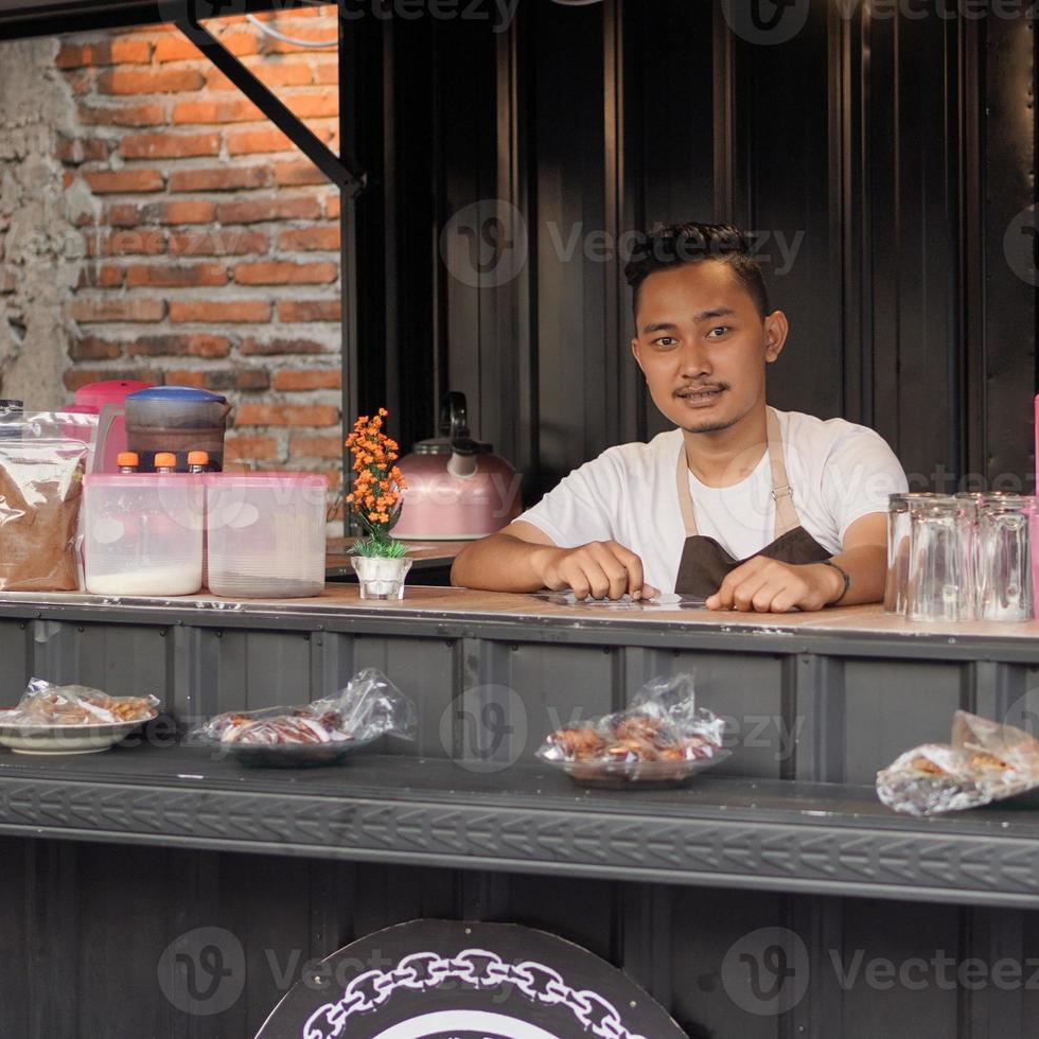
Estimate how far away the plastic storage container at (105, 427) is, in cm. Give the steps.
Edge pixels: (129, 379), (92, 472)
Physical size ≈ 15.3 cm
Size in pixels = √((129 - 92)² + (472 - 379)²) = 100 px
Focal length ≈ 1830 px
Distance = focal length × physical size / size in pixels = 1830 × 15.3 / 100 = 280.0 cm
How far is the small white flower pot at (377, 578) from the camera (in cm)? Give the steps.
Edge pixels: (350, 562), (412, 562)
Physical size ≈ 9.1 cm
Size in pixels = 412 - 350 = 62 px
Distance = focal length × physical size / size in pixels = 1830 × 9.1 / 62 = 268.6 cm
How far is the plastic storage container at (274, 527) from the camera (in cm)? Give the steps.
Edge pixels: (267, 472), (267, 598)
Physical size ≈ 18.7 cm
Size in pixels = 598 - 472 = 126 px
Distance = focal length × physical size / size in pixels = 1830 × 18.7 / 126 = 271.6 cm
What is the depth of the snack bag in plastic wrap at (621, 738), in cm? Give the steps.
Edge pixels: (537, 757), (693, 681)
Physical size ≈ 21.4 cm
Size in pixels = √((693 - 537)² + (757 - 681)²) = 174 px
Distance = focal length × physical size / size in pixels = 1830 × 21.4 / 174 = 225.1 cm
